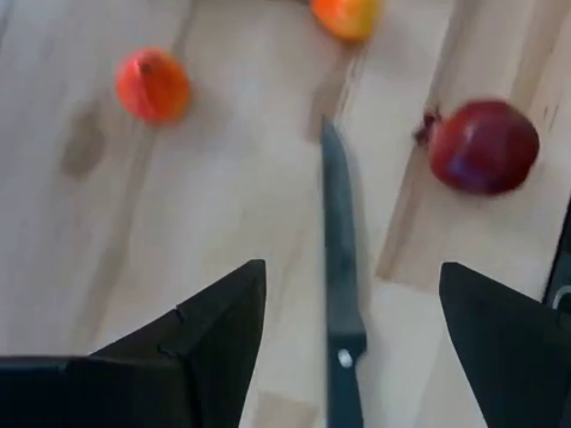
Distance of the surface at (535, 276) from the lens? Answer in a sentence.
The surface at (535, 276) is at a depth of 198 millimetres.
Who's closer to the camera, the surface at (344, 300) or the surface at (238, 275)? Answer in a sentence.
Of the surface at (344, 300) and the surface at (238, 275), the lower depth value goes to the surface at (238, 275).
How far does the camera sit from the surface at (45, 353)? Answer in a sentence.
As far as I can tell, the surface at (45, 353) is 192 millimetres from the camera.
